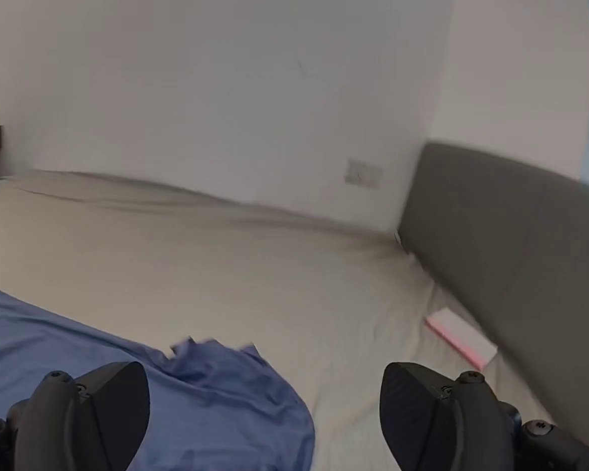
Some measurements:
[request] Check: the surface at (x=488, y=349) nearer than 60 in to camera? Reply YES or NO.
[reply] YES
[request] Does the surface at (x=415, y=263) sit beyond the 19 in mark from the camera? Reply YES or NO.
[reply] YES
[request] Could you check if the surface at (x=488, y=315) is closer to the camera than 60 in? Reply YES or NO.
[reply] YES
[request] What's the distance from my viewpoint to the surface at (x=297, y=123)? Round it.
[reply] around 47 in
[request] The surface at (x=302, y=146) closer than the surface at (x=356, y=407)? Reply YES or NO.
[reply] NO
[request] Is the separation between the surface at (x=271, y=75) and the camera under 20 in? Reply YES or NO.
[reply] NO
[request] What's the spatial distance between the surface at (x=271, y=75) and the surface at (x=415, y=263)? Round it.
[reply] around 39 in
